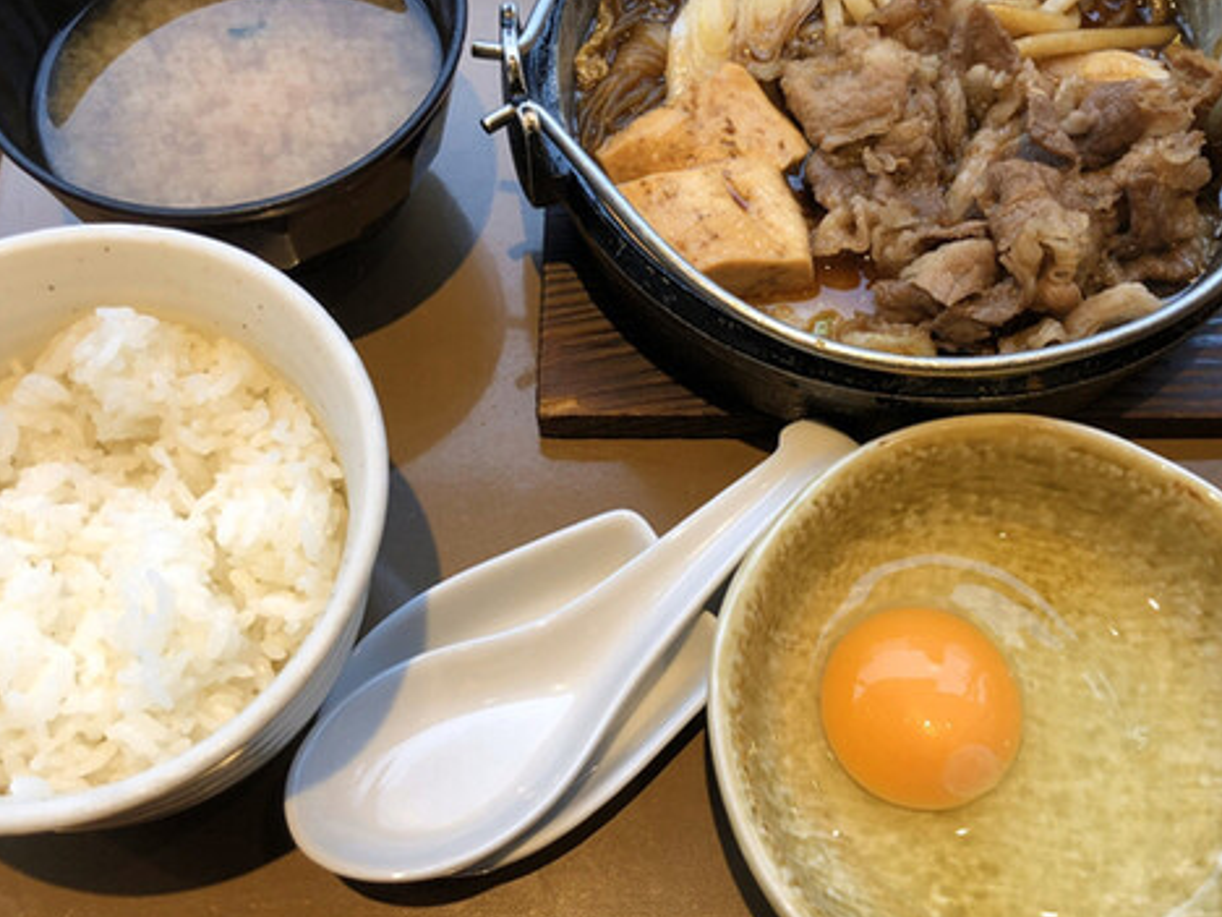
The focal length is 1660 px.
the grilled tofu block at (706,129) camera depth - 0.393m
